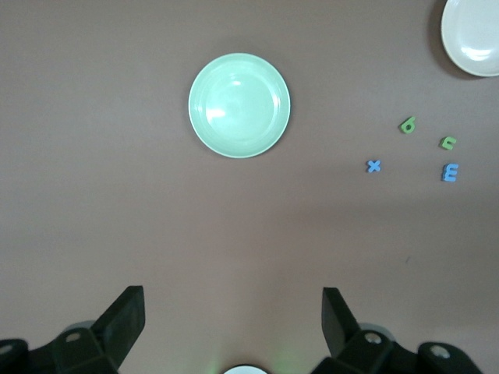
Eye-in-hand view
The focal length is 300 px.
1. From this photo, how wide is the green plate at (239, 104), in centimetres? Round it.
20 cm.
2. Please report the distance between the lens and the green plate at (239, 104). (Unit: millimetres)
610 mm.
